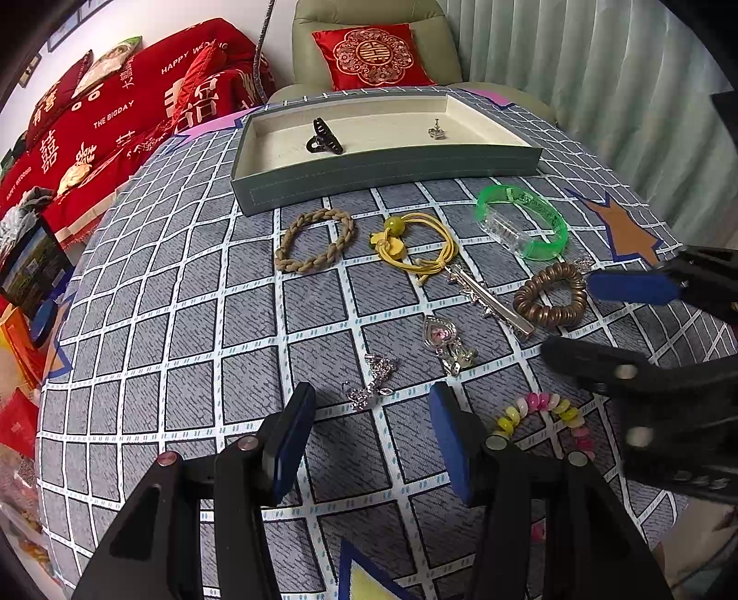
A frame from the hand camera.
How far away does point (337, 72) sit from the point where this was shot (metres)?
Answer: 0.775
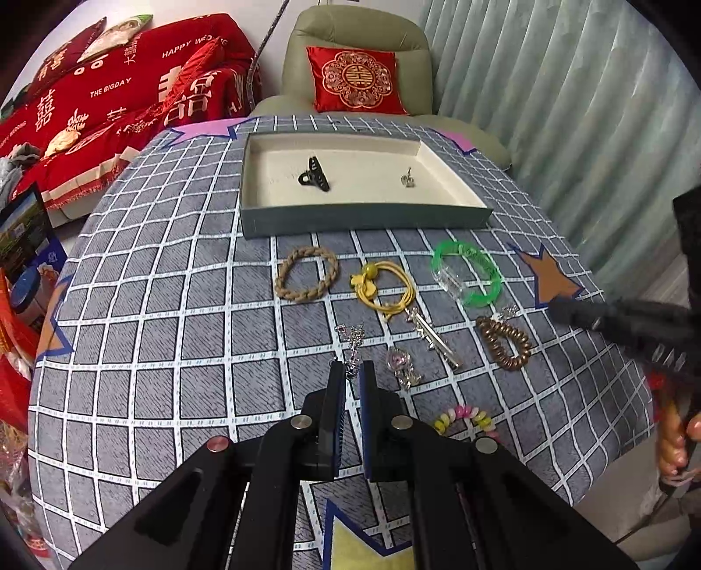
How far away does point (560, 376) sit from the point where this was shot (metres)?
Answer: 0.204
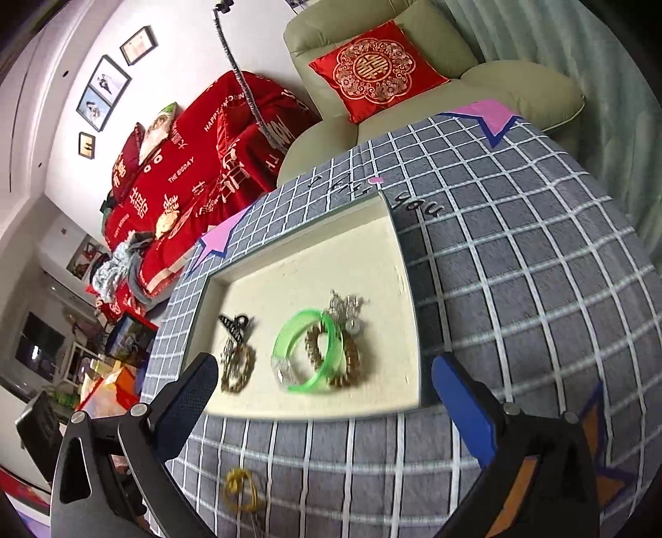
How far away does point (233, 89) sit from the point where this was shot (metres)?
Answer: 1.101
